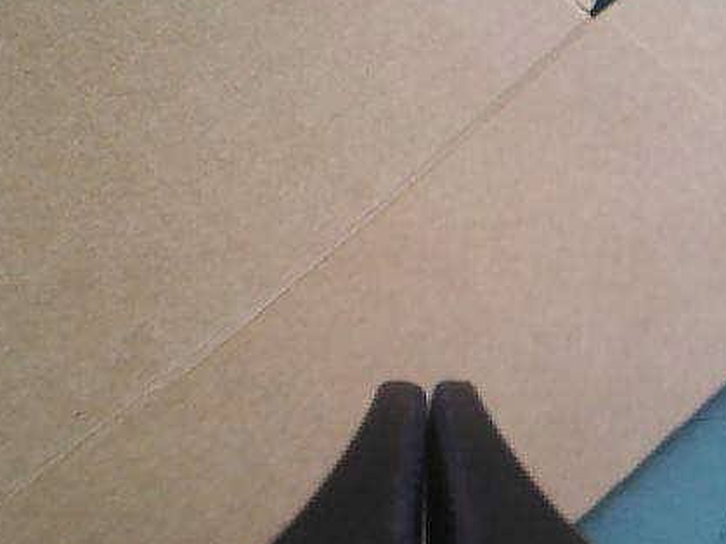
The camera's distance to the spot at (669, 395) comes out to 220 millimeters.
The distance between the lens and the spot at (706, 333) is 224 millimeters.
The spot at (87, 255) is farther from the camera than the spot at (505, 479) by 153 millimeters.
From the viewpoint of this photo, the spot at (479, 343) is 226 millimeters away.
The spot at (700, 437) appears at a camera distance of 220 millimeters.
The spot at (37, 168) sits 252 millimeters from the camera.
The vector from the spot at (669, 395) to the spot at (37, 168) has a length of 186 millimeters.
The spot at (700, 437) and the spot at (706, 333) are 27 millimeters apart.
